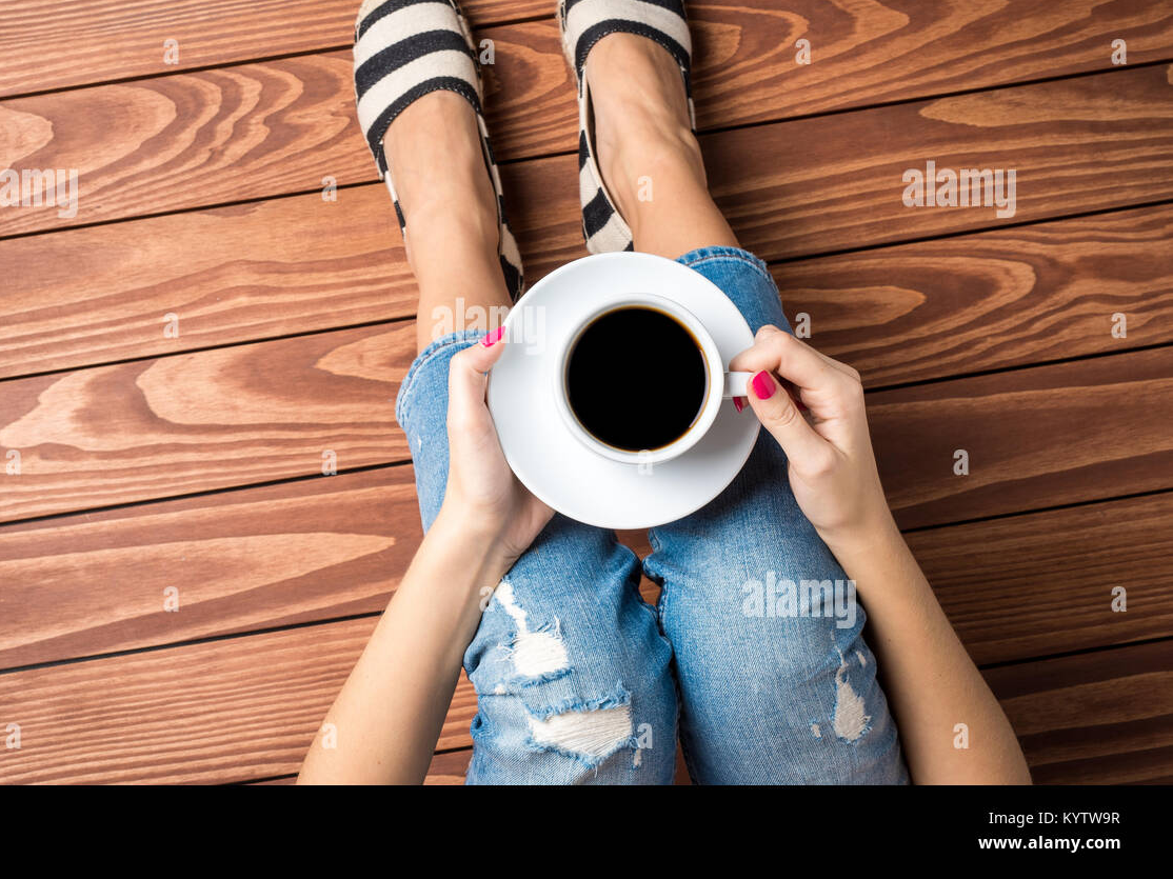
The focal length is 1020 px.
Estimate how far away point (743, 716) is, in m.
0.580
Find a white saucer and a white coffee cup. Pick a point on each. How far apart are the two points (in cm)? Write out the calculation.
White saucer: at (549, 431), depth: about 55.0 cm
White coffee cup: at (711, 380), depth: about 52.1 cm
Offset in the image plane: about 8.5 cm
Depth offset = 55.0 - 52.1 = 2.9 cm
Total distance = sqrt(offset in the image plane^2 + depth offset^2) = sqrt(8.5^2 + 2.9^2) = 9.0 cm
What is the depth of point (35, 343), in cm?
80.0
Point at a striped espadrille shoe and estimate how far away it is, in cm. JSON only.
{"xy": [603, 6], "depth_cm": 78.5}
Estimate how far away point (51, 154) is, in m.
0.809
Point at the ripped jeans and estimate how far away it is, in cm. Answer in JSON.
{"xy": [680, 654], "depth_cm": 60.2}
